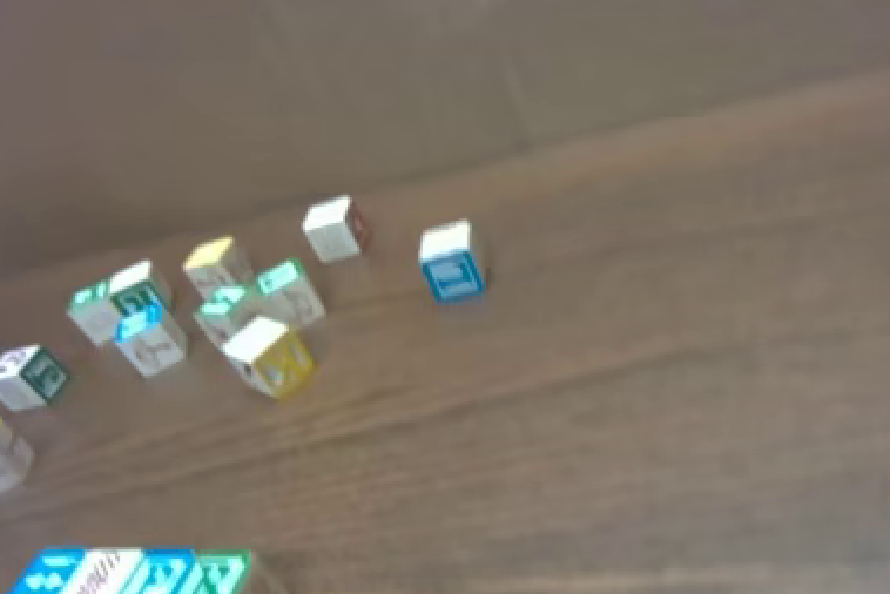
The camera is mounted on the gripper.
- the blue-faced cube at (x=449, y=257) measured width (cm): 3.5
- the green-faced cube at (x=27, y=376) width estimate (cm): 4.3
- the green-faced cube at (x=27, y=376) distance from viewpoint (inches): 19.4
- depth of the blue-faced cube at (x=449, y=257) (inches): 16.7
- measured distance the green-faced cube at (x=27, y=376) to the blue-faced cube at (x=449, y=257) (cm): 30.0
